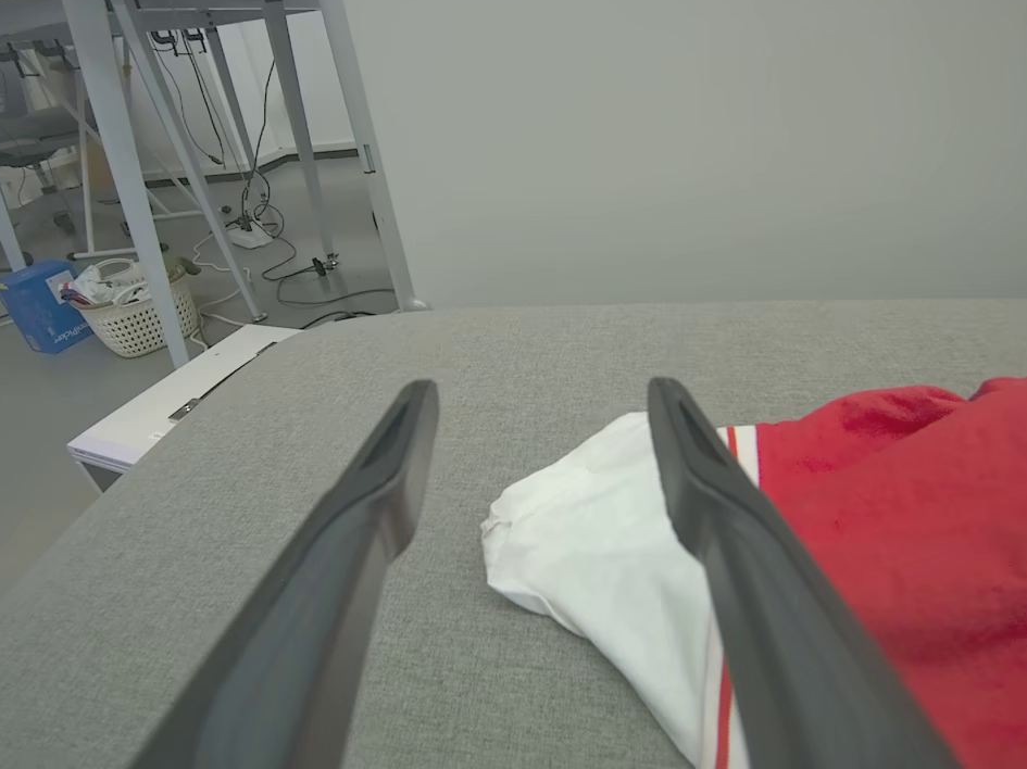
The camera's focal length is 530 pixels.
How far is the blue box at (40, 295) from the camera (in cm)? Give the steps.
True size ≈ 21.8 cm
Edge pixels: (28, 266), (62, 350)
Size in the image = sqrt((62 - 28)^2 + (350 - 266)^2) = 91 px
Depth = focal length * true size / size in the image = 530 * 21.8 / 91 = 127.0 cm
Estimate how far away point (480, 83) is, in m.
0.574
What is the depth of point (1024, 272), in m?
0.547
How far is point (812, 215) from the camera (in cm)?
56.9
